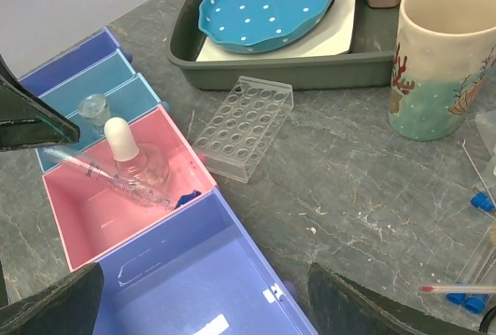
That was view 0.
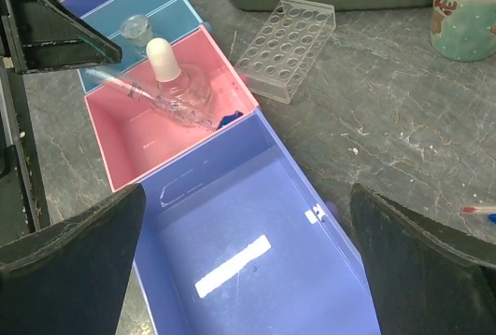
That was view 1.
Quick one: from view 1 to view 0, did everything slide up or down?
down
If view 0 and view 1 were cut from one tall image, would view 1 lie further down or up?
down
